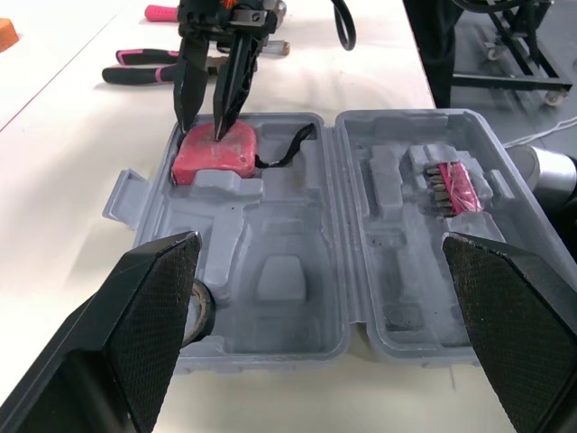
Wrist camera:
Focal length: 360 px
**What is the distance between the camera and pixel (491, 173)?**
24.6 centimetres

**How far is pixel (491, 307) to pixel (330, 150)?**
19.9 centimetres

**Find the distance between pixel (391, 365) and pixel (562, 303).**
12.7 centimetres

**Calculate the distance from pixel (189, 196) to pixel (491, 173).**
21.2 centimetres

**Which is farther from the spot the photo was taken from, pixel (562, 303) or pixel (330, 150)?**
pixel (330, 150)

